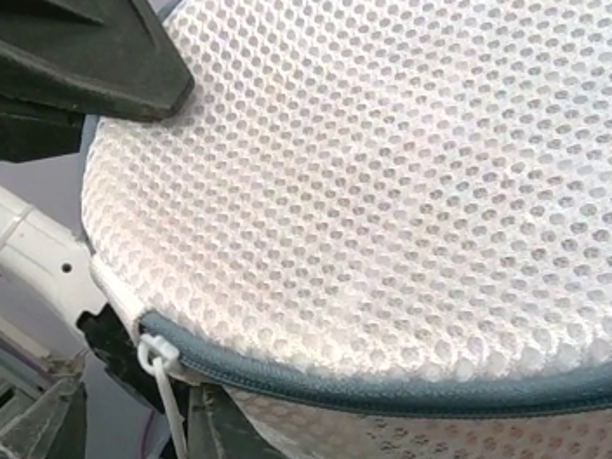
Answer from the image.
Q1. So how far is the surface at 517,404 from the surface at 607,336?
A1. 1.8 centimeters.

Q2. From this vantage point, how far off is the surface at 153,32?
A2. 18.7 centimeters.

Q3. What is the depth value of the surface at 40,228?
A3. 50.0 centimeters.

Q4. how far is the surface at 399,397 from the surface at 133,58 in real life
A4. 10.7 centimeters.

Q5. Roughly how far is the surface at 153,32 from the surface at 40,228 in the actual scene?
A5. 34.7 centimeters.

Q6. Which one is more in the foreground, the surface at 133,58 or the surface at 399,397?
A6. The surface at 399,397.

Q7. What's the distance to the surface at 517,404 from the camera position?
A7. 12.3 centimeters.

